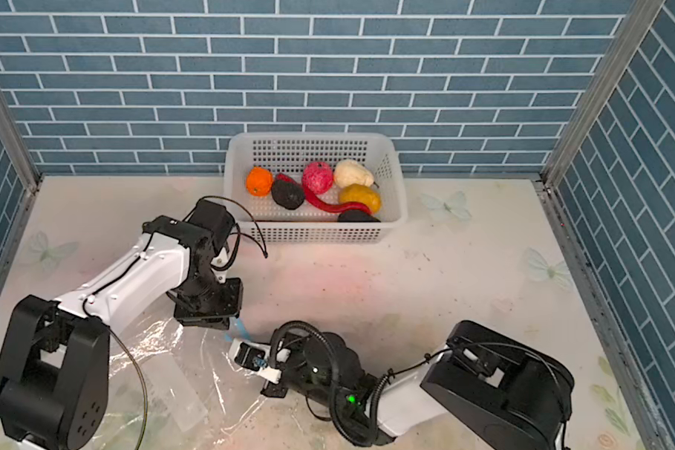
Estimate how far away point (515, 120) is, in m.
1.17
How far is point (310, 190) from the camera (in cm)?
117.7
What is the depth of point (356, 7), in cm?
96.0
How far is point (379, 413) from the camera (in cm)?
68.9
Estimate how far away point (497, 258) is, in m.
1.12
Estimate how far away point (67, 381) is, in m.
0.49
